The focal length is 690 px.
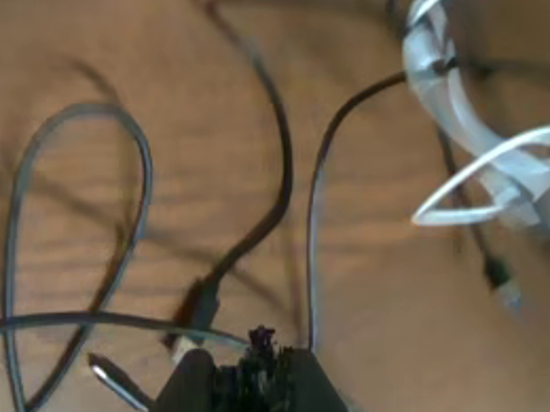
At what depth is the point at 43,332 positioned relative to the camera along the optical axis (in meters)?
0.32

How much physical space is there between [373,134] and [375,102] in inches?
0.83

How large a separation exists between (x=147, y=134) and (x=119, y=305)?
0.287 feet

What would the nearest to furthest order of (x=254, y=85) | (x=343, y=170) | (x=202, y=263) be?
(x=202, y=263) → (x=254, y=85) → (x=343, y=170)

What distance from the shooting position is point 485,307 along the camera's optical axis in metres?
0.47

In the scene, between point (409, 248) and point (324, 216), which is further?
point (409, 248)

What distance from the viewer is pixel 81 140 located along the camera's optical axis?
33.5 cm

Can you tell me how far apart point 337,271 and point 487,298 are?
128 mm

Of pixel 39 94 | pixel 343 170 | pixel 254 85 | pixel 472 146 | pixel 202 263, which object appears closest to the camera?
pixel 39 94

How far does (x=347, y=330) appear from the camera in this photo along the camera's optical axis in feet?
1.35

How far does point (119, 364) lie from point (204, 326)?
0.05 metres

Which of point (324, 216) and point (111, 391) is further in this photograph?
point (324, 216)

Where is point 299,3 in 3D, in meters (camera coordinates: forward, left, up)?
(0.413, -0.015, 0.125)

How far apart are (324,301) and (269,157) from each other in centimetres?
8.9

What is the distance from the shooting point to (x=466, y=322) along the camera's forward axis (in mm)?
464

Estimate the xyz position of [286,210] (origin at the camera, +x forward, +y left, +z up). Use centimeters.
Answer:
(39.6, -0.6, -0.2)

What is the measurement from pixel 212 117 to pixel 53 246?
0.360ft

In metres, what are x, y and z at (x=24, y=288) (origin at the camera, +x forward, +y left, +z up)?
(0.316, 0.115, -0.037)

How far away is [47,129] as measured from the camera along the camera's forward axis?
326 mm

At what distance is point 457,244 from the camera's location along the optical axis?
1.530ft

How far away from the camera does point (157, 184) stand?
35.5 centimetres

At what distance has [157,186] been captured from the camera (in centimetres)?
35.5

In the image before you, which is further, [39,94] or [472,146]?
[472,146]
